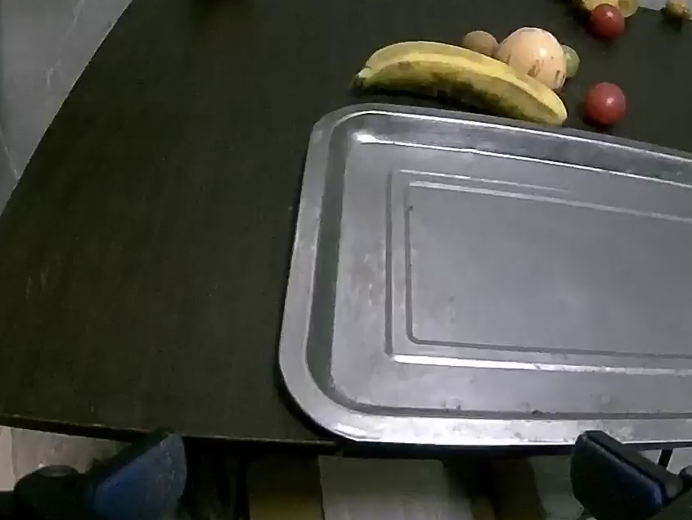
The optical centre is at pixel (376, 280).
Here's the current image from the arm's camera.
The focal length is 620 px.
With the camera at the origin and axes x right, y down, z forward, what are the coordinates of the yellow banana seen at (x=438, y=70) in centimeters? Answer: (3.5, -15.4, 40.9)
